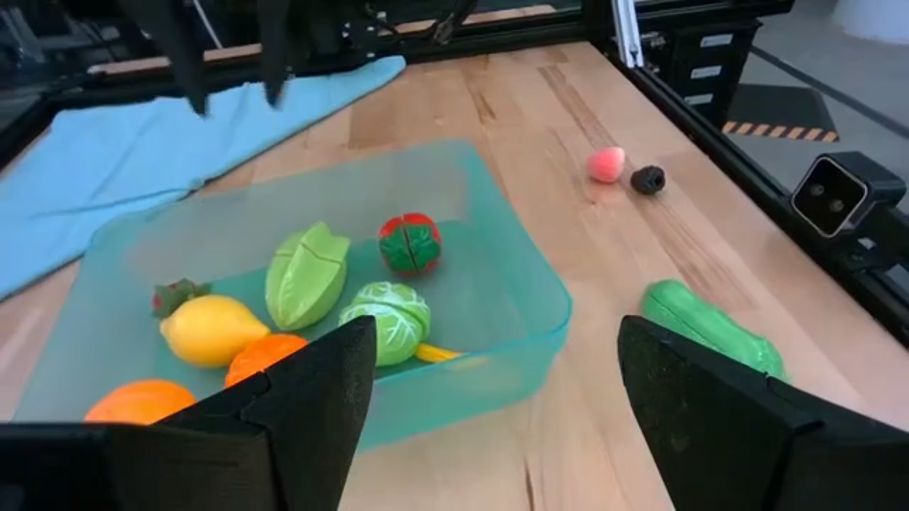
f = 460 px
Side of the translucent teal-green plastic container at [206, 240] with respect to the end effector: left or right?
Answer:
left
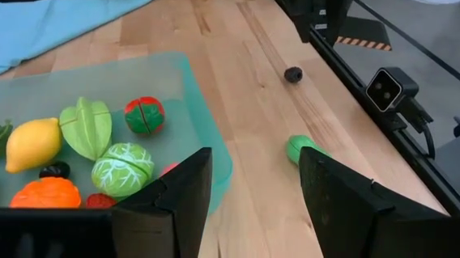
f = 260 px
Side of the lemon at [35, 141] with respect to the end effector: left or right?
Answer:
left
